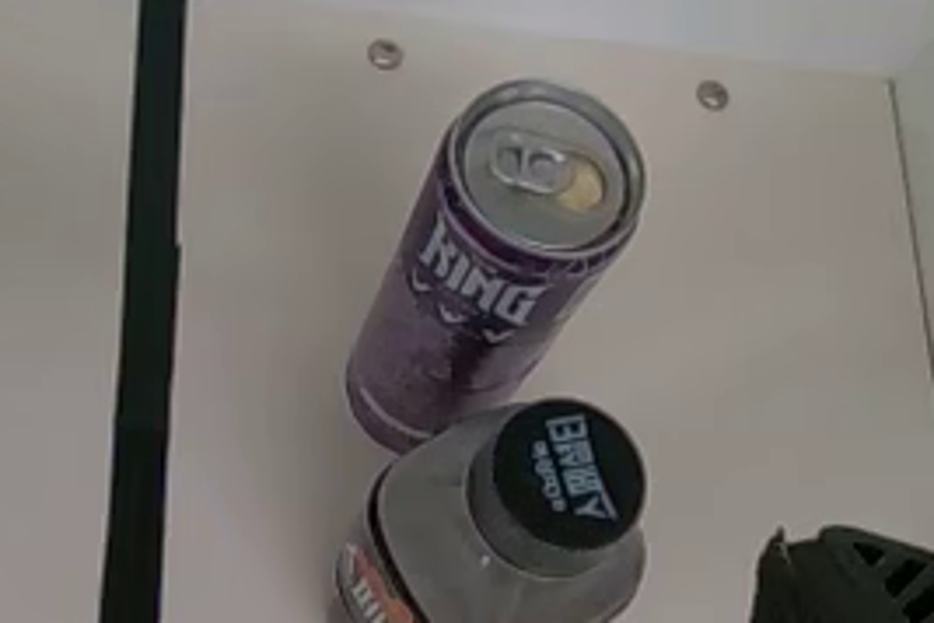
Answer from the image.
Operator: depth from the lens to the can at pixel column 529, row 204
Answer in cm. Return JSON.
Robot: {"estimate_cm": 36.3}
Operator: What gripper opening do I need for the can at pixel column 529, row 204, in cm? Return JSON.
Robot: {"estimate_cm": 5.2}
